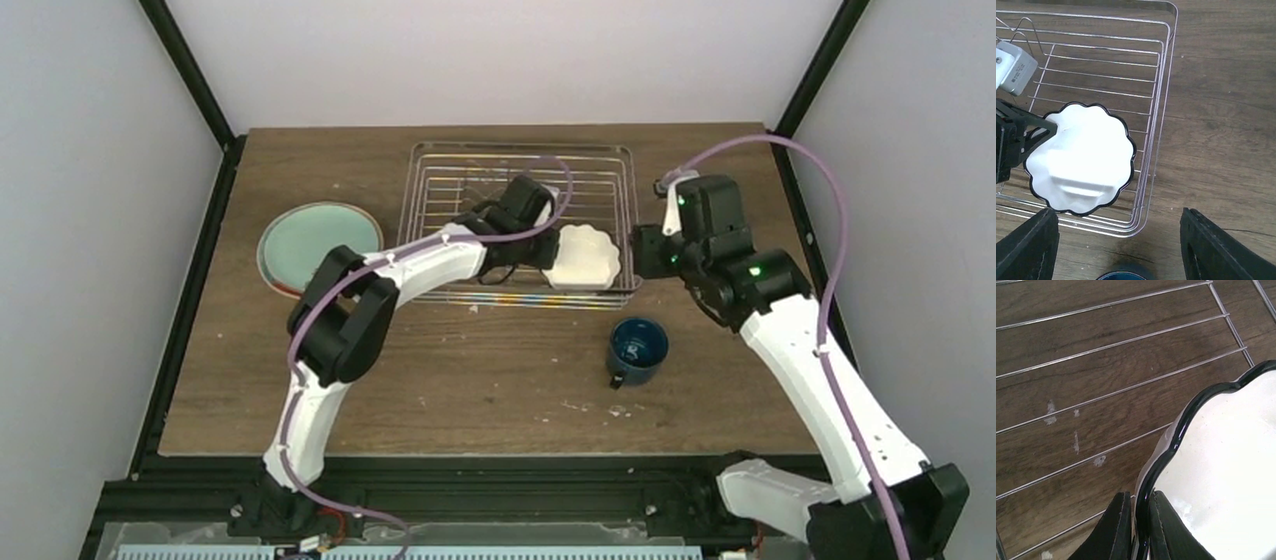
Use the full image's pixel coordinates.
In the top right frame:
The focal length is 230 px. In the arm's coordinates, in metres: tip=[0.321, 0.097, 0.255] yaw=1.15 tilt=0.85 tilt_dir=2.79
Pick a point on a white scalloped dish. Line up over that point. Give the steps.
White scalloped dish: at (1083, 165)
Where the gripper would land: (1132, 233)
Gap right in the image ≈ -0.064 m
Gap up in the image ≈ 0.082 m
Image right, in the arm's axes = (cos(yaw), sin(yaw)) = (cos(1.15), sin(1.15)) = (0.408, 0.913)
Image up, in the arm's axes = (-sin(yaw), cos(yaw)) = (-0.913, 0.408)
Move = gap right × image right + gap up × image up = -0.064 × (0.408, 0.913) + 0.082 × (-0.913, 0.408) = (-0.101, -0.025) m
Goal = tip + move = (0.321, 0.097) + (-0.101, -0.025) = (0.220, 0.072) m
Distance to move = √((-0.101)² + (-0.025)²) = 0.104 m
Lined up to begin with (within 0.02 m)? 0.104 ≥ 0.02, so no
